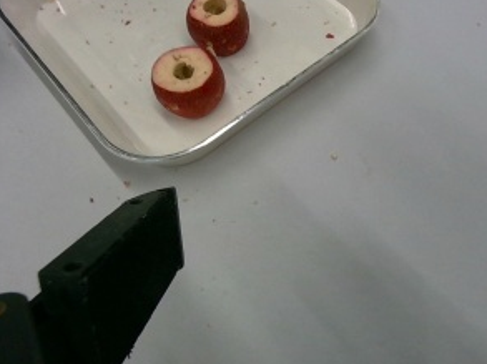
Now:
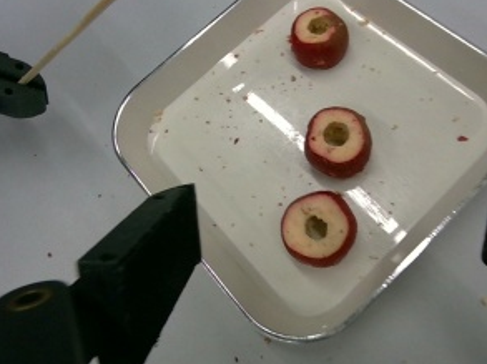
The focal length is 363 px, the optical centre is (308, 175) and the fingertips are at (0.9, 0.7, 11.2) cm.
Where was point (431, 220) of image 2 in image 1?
[293, 79]
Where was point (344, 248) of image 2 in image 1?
[208, 89]
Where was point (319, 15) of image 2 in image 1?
out of view
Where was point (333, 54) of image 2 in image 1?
out of view
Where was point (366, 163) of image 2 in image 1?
[243, 44]
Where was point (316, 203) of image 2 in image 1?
[187, 52]
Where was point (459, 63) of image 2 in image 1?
out of view
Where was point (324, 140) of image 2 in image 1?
[204, 9]
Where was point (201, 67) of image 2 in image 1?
out of view
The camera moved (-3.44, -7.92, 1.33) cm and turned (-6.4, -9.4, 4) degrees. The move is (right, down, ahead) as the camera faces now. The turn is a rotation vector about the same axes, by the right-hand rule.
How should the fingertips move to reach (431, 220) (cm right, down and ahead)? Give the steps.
Match in image 1: (293, 79)
Lens distortion: small
Corrected for the turn = (293, 79) rotated by (6.4, 9.4, -4) degrees = (345, 33)
Disparity in y = 33 − 220 = -187 px
Pixels from centre = 33 − 175 = -142 px
Depth = (focal length × move down − pixels from centre × move ahead) ÷ disparity = (363 × (-7.92) − (-142) × 1.33) ÷ (-187) = (-2874.96 − (-188.86)) ÷ (-187) = -2686.1 ÷ (-187) = 14.4 cm
Right of the camera = (x − centre x) × depth ÷ focal length = (431 − 308) × 14.4 ÷ 363 = 4.9 cm
Down from the camera = (y − centre y) × depth ÷ focal length = (220 − 175) × 14.4 ÷ 363 = 1.8 cm
From the fingertips = (right, down, depth) − fingertips = (4.9, 1.8, 14.4) − (0.9, 0.7, 11.2) = (4.0, 1.1, 3.2) cm
If I closed now, would that point be between the fingertips? no
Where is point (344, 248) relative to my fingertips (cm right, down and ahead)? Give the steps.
Match in image 1: (208, 89)
Lens distortion: small
Corrected for the turn = (208, 89) rotated by (6.4, 9.4, -4) degrees = (261, 54)
Disparity in y = 54 − 248 = -194 px
Pixels from centre = 54 − 175 = -121 px
Depth = (focal length × move down − pixels from centre × move ahead) ÷ disparity = (363 × (-7.92) − (-121) × 1.33) ÷ (-194) = (-2874.96 − (-160.93)) ÷ (-194) = -2714.03 ÷ (-194) = 14.0 cm
Right of the camera = (x − centre x) × depth ÷ focal length = (344 − 308) × 14.0 ÷ 363 = 1.4 cm
Down from the camera = (y − centre y) × depth ÷ focal length = (248 − 175) × 14.0 ÷ 363 = 2.8 cm
From the fingertips = (right, down, depth) − fingertips = (1.4, 2.8, 14.0) − (0.9, 0.7, 11.2) = (0.5, 2.1, 2.8) cm
If I closed now, would that point be between the fingertips? no
